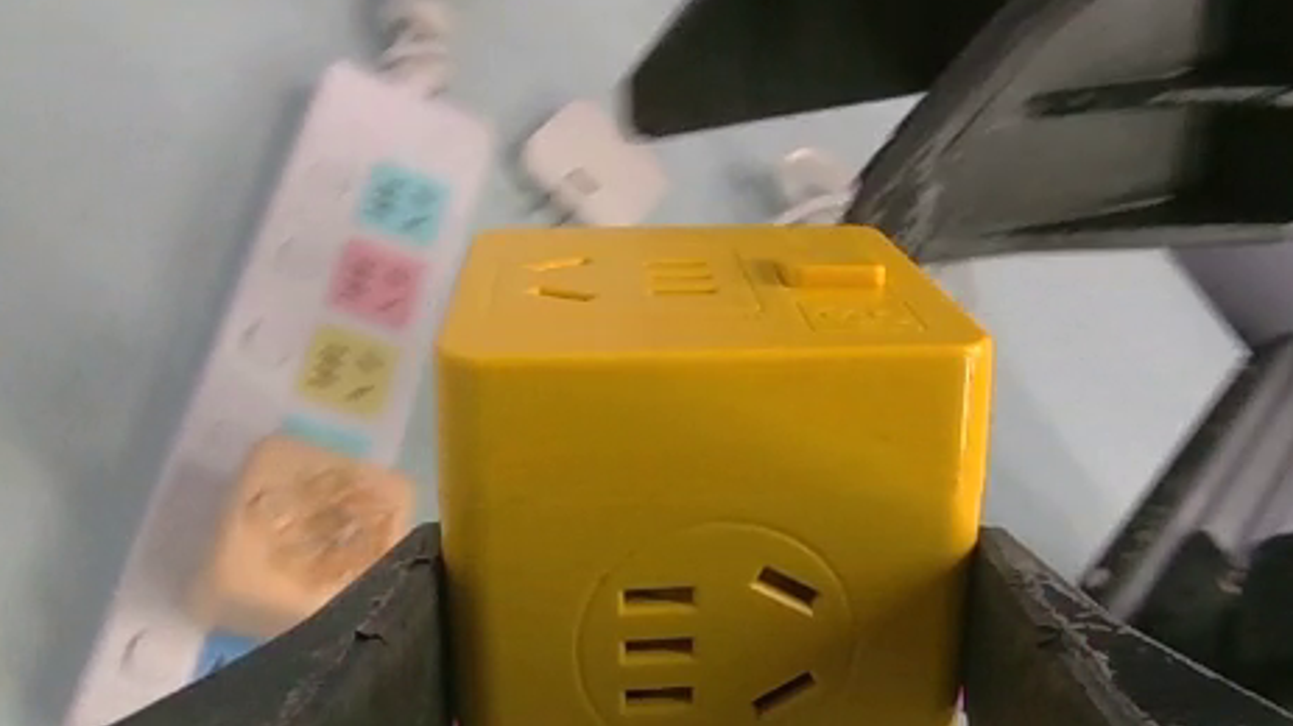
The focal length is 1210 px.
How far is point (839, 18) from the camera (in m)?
0.266
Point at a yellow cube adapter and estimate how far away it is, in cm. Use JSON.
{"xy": [716, 386], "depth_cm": 12.1}
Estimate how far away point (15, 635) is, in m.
0.419
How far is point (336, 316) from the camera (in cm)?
48.6
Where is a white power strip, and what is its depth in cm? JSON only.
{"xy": [330, 319], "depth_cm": 48.5}
